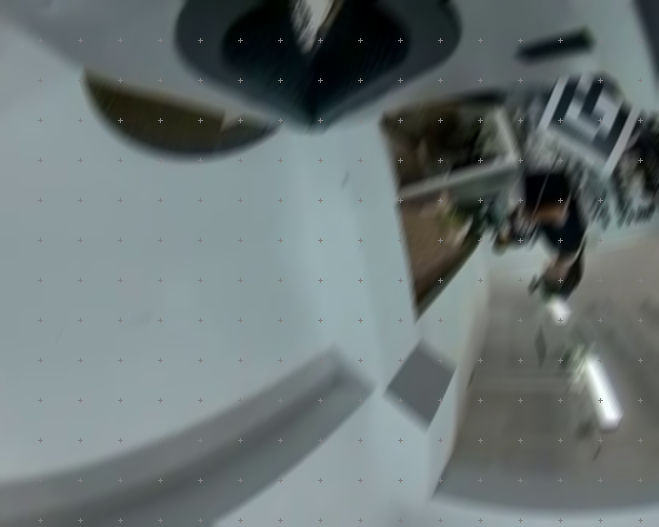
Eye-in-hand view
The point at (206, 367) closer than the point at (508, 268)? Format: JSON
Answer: {"answer": true}
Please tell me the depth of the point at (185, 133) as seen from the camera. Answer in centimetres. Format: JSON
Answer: {"answer_cm": 45.0}
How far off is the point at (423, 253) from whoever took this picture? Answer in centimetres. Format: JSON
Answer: {"answer_cm": 187.3}
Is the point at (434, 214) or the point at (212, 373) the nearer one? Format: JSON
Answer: {"answer": "point at (212, 373)"}
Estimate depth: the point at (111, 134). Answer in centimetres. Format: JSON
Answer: {"answer_cm": 35.0}
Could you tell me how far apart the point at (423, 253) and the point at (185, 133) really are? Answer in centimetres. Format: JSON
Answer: {"answer_cm": 183.1}
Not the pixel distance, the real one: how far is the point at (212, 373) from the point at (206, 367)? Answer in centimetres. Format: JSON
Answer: {"answer_cm": 2.4}
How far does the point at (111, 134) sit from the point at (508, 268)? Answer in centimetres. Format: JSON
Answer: {"answer_cm": 654.9}
